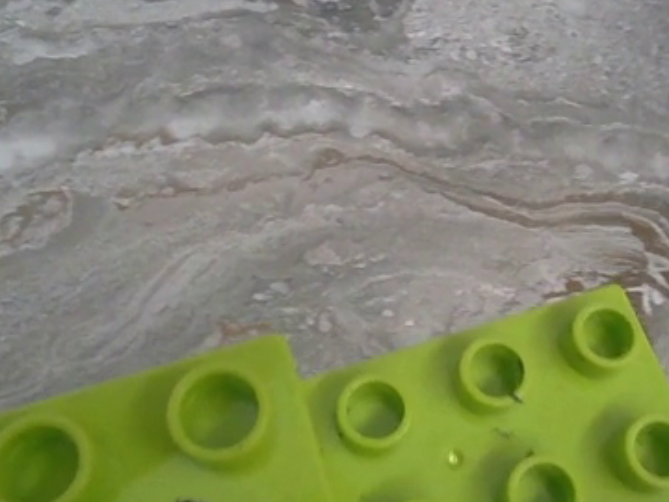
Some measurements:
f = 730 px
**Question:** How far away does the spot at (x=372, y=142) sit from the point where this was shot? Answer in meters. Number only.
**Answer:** 0.24

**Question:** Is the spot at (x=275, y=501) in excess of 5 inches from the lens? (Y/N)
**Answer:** N

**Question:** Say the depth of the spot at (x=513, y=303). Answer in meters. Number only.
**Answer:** 0.21

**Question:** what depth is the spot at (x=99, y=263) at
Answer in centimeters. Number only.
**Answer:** 22

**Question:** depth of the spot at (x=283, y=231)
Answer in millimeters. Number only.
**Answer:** 223

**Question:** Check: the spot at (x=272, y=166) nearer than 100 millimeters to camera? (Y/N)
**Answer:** N

